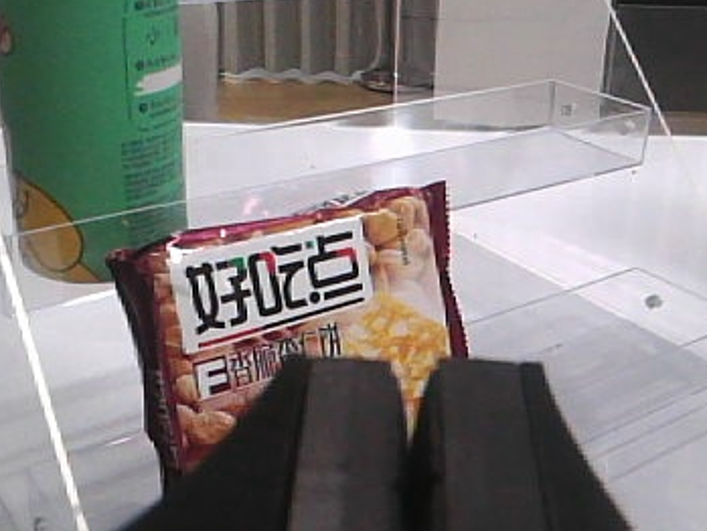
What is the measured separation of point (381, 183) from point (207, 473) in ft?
1.130

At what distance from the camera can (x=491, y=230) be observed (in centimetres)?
70.4

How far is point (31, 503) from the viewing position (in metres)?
0.428

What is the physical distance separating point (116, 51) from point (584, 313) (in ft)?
1.106

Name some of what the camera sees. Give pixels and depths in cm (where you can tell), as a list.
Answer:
- clear acrylic shelf [371,148]
- green bottle [86,29]: 34.7 cm
- maroon-edged cracker packet [302,309]: 37.4 cm

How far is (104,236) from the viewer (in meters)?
0.373

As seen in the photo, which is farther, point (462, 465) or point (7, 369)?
point (7, 369)

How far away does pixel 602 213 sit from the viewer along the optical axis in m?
0.733

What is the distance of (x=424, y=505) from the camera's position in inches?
3.54

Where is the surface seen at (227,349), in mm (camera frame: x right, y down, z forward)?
(-44, 30, 359)

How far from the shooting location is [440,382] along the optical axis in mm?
107

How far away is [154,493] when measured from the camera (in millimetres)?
432

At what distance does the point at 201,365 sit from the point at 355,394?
0.831 feet

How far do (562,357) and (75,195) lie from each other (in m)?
0.283

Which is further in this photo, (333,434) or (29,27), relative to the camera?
(29,27)

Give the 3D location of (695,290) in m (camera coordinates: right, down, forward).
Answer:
(0.215, 0.016, 0.615)

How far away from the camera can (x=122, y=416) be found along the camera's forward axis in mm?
488
